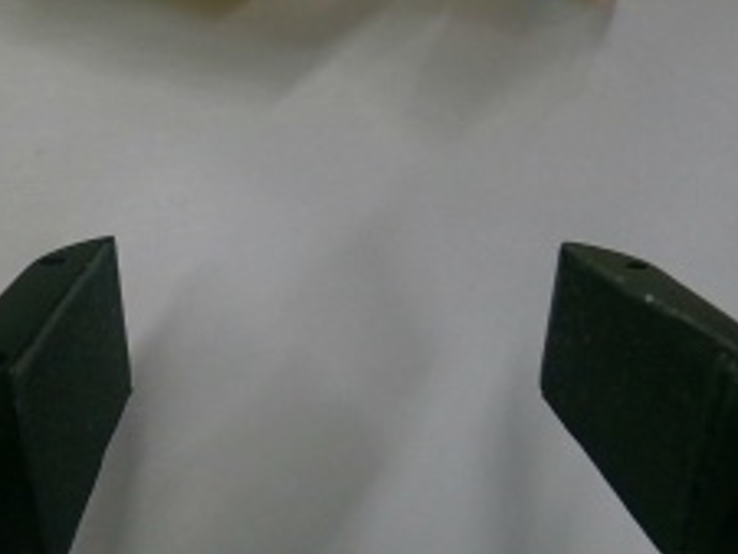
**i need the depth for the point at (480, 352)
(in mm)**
It's roughly 139 millimeters from the lens.

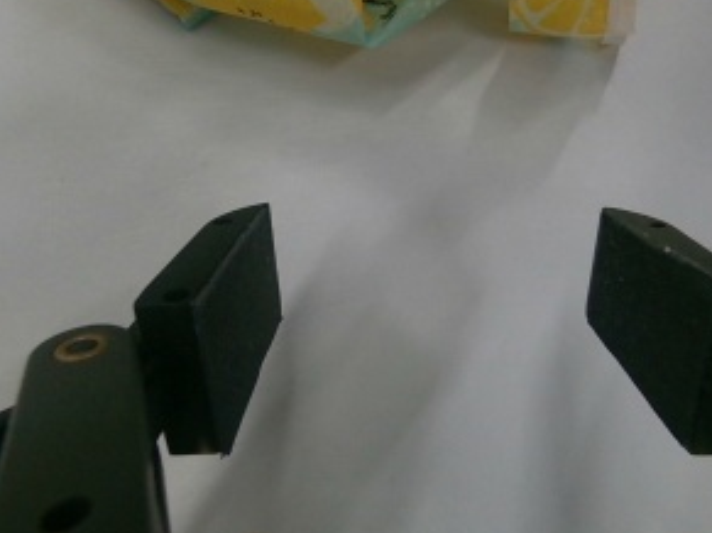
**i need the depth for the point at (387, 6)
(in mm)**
It's roughly 143 millimeters from the lens.

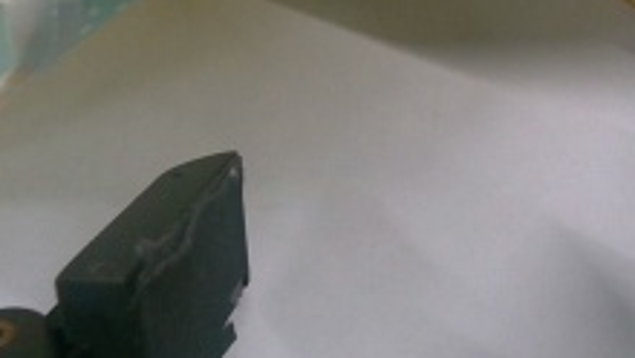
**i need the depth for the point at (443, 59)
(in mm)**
It's roughly 139 millimeters from the lens.

